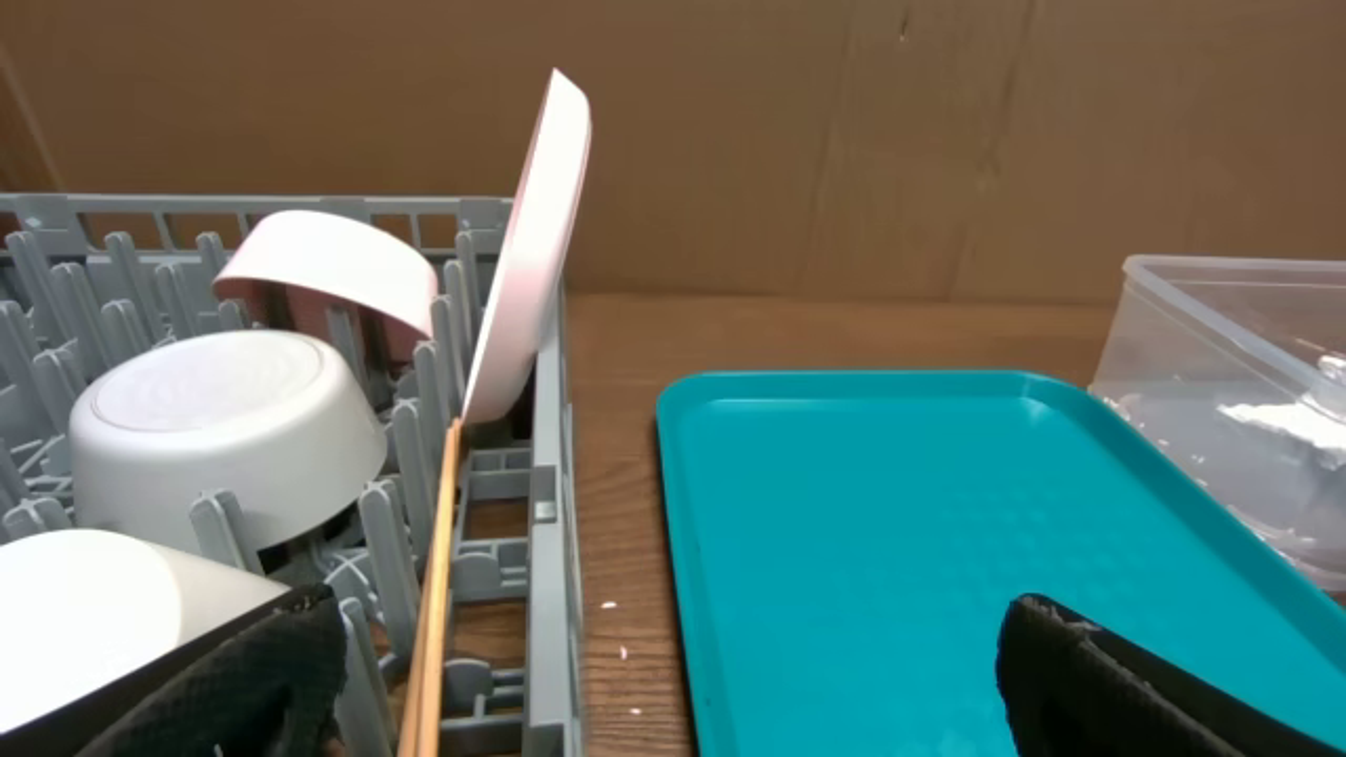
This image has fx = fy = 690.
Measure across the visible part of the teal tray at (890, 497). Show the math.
Physical size ≈ 30.5 cm
Edges: (674, 564), (1286, 564)
Size in pixels = 1286 - 674 = 612 px
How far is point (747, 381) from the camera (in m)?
0.464
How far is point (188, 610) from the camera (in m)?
0.155
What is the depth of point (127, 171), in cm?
54.9
